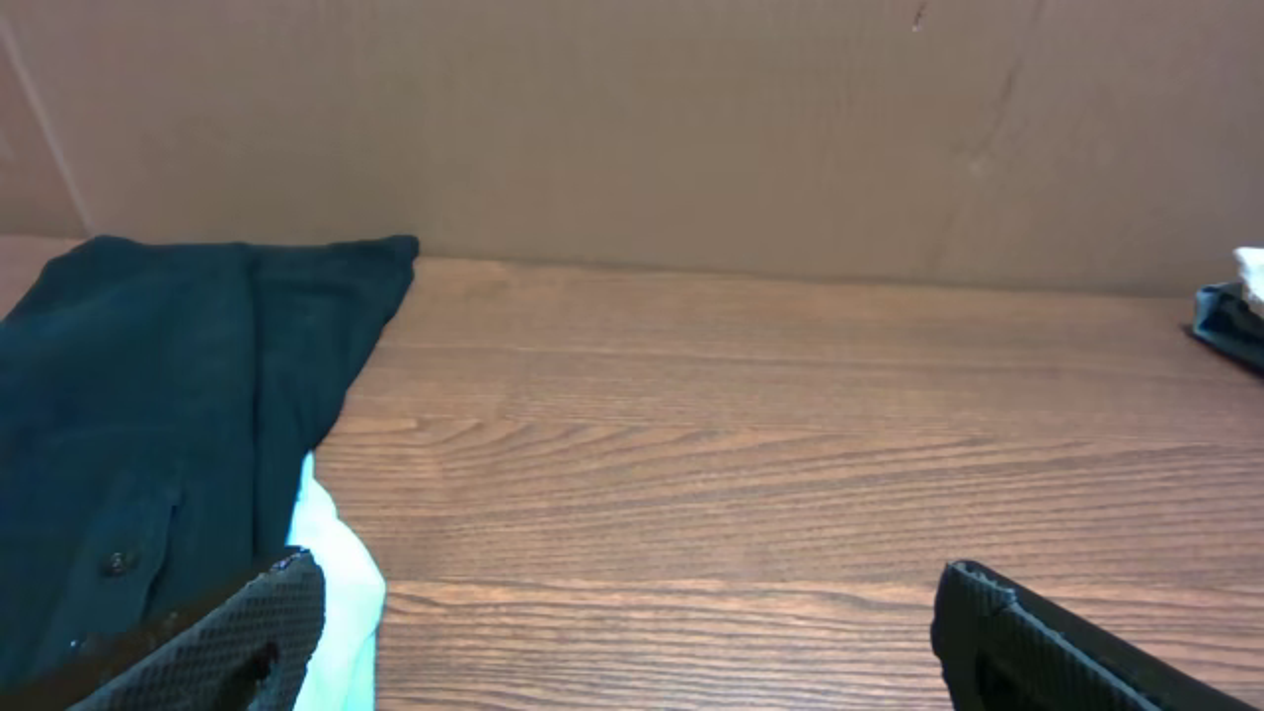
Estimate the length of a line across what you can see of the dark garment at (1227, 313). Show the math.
Actual size ≈ 6.5 cm
Endpoints: (1227, 283), (1227, 354)
Size in the image = 354 − 283 = 71 px
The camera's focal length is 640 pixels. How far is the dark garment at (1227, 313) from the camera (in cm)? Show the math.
Depth = focal length × actual size ÷ size in the image = 640 × 6.5 ÷ 71 = 58.6 cm
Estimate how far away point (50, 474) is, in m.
0.302
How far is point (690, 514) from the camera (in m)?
0.344
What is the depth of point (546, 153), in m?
0.560
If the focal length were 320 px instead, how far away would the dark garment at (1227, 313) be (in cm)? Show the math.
Depth = focal length × actual size ÷ size in the image = 320 × 6.5 ÷ 71 = 29.3 cm
